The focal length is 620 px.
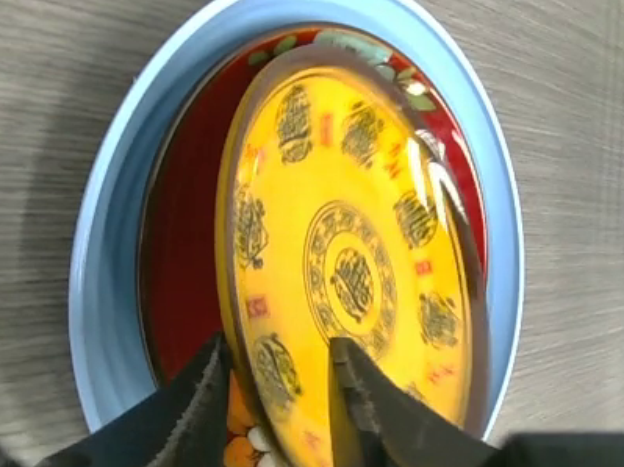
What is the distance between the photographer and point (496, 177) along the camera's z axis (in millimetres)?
261

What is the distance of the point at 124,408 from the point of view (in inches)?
6.08

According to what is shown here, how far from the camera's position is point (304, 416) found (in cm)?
16.8

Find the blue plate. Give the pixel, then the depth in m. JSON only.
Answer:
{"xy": [108, 300], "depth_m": 0.151}

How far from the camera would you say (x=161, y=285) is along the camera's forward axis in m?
0.156

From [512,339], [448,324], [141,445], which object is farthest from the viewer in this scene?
[512,339]

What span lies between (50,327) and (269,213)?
0.223 feet

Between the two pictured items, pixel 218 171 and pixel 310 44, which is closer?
pixel 218 171

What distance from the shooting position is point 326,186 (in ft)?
0.651

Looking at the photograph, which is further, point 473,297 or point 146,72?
point 473,297

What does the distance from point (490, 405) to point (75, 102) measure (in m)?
0.194

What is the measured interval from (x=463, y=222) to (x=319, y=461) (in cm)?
11.3

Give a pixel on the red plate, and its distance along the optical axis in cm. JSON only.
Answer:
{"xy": [179, 253], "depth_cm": 15.8}

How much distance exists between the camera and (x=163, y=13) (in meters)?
0.185

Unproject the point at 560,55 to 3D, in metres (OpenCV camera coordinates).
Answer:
(0.138, -0.099, 0.349)

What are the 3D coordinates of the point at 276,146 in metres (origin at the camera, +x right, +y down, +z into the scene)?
(-0.011, -0.025, 0.181)

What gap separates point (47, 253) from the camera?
16.2cm

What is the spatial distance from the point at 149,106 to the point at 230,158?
0.079 feet

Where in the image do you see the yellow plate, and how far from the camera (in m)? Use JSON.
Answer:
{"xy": [343, 253], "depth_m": 0.202}

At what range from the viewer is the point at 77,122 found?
0.168 m
